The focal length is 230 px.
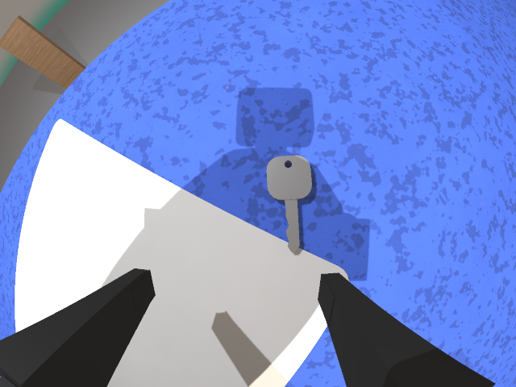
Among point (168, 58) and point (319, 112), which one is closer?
point (319, 112)

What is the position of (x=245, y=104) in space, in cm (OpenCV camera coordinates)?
(-0.8, -5.4, 13.3)

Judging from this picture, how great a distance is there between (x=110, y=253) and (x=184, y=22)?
0.633 feet

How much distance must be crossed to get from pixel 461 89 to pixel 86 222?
0.300 metres

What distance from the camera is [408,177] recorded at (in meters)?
0.114

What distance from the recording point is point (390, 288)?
0.107m

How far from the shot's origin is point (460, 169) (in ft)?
0.356

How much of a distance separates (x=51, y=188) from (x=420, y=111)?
0.983ft

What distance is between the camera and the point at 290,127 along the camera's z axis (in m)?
0.127

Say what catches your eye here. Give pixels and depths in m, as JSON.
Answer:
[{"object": "key", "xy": [289, 189], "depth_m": 0.119}]

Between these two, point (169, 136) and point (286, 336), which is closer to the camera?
point (286, 336)

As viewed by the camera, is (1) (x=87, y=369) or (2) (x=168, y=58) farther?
(2) (x=168, y=58)

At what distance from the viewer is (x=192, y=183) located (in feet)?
0.431

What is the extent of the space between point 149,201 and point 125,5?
2.482 meters

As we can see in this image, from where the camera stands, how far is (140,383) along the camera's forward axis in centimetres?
11.8

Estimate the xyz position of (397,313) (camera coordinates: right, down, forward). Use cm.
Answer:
(8.1, 6.9, 10.4)

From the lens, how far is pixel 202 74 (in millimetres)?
141

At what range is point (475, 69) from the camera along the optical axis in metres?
0.112
